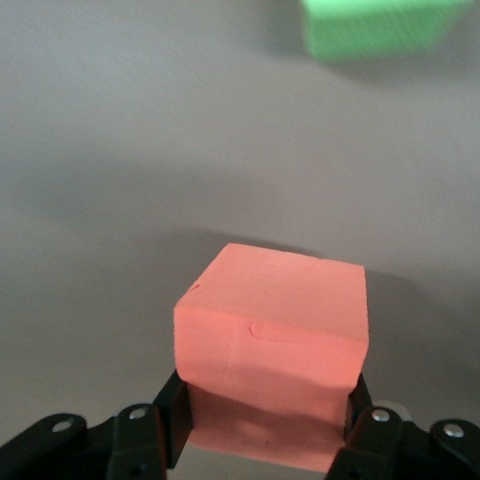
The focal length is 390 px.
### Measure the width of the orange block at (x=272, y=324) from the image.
5.8 cm

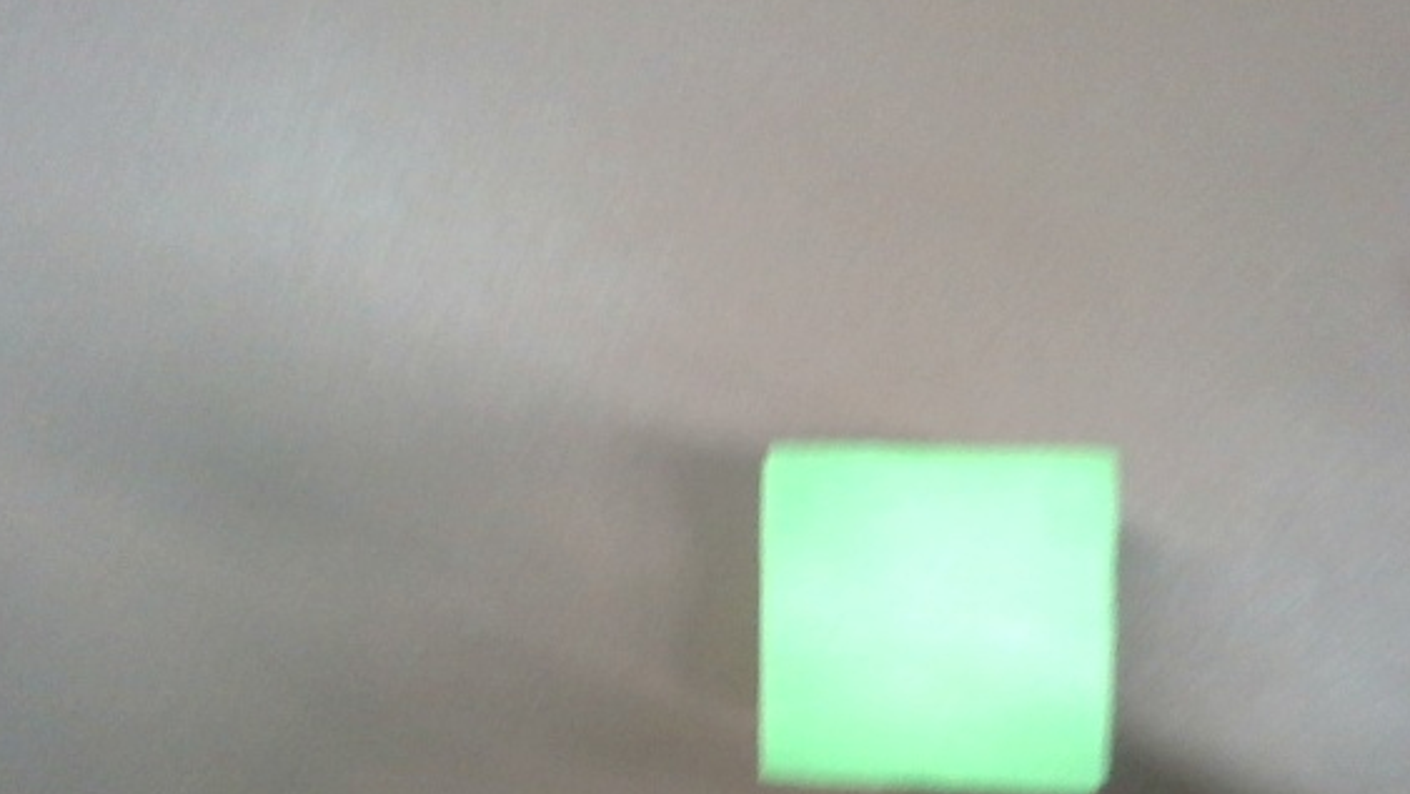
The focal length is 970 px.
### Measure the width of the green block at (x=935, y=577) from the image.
6.0 cm

